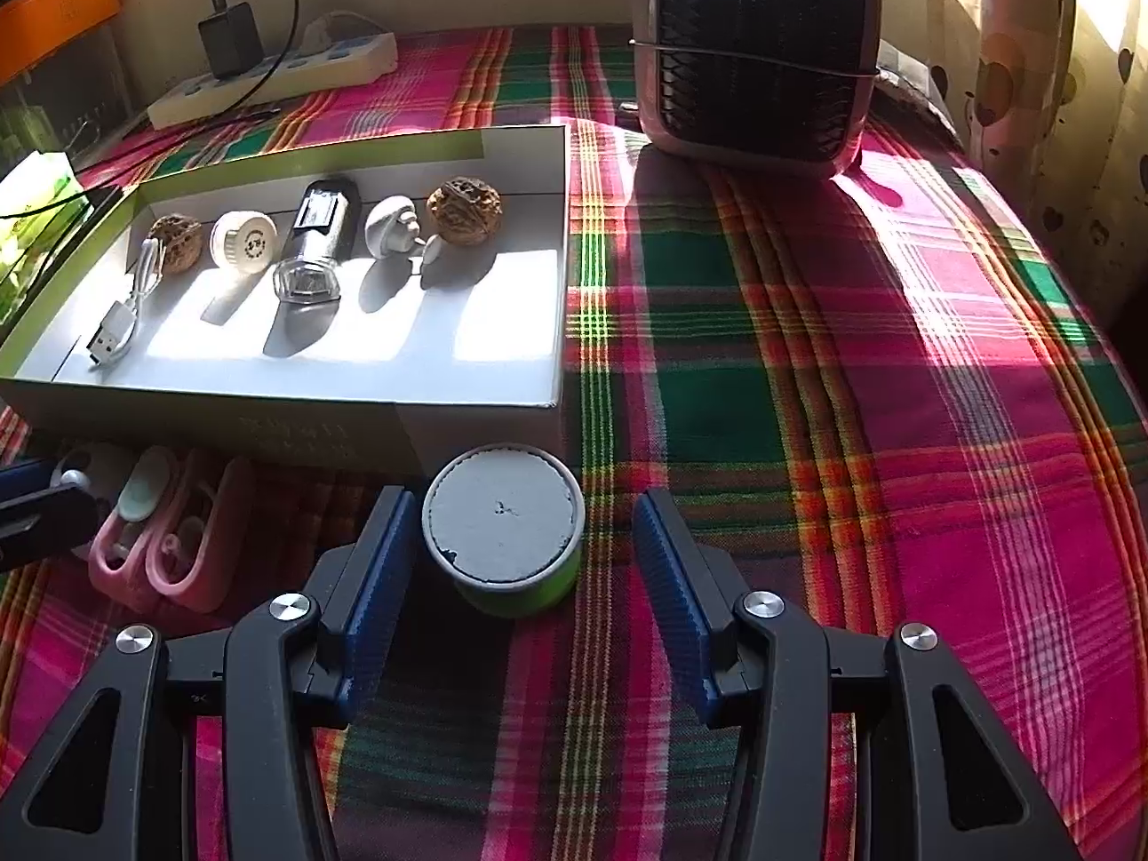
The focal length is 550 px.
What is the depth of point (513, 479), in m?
0.115
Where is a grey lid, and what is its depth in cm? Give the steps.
Position in the image: (502, 514)
Edges: (451, 564), (552, 464)
Size in pixels = sqrt((552 - 451)^2 + (564 - 464)^2) = 142 px
Real size ≈ 3.0 cm
Depth = focal length * real size / size in pixels = 550 * 3.0 / 142 = 11.6 cm
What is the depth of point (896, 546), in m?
0.121
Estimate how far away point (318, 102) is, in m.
0.372
